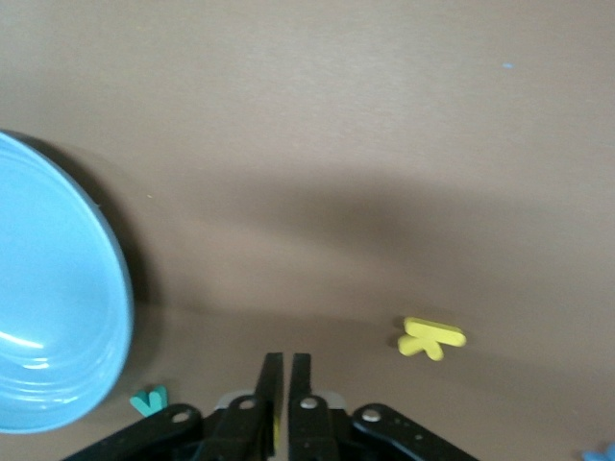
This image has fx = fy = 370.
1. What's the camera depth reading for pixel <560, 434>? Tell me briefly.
About 22.9 centimeters from the camera.
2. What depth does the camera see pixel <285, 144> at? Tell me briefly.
Roughly 20.4 centimeters from the viewpoint.
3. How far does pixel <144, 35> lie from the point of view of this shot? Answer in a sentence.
That's 19.7 centimeters.
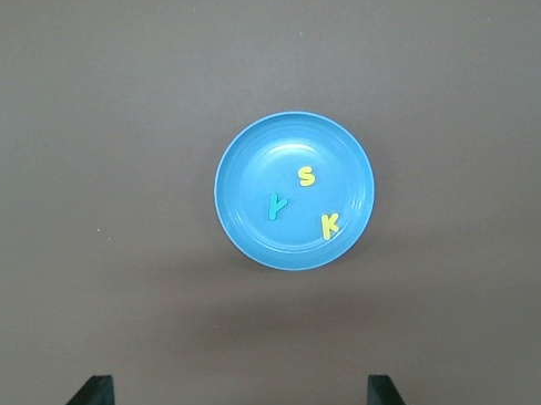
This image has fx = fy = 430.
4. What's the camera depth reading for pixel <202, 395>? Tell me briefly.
About 59.0 centimeters from the camera.
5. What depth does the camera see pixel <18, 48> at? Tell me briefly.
Roughly 53.4 centimeters from the viewpoint.
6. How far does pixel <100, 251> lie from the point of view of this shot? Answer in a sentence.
That's 56.5 centimeters.
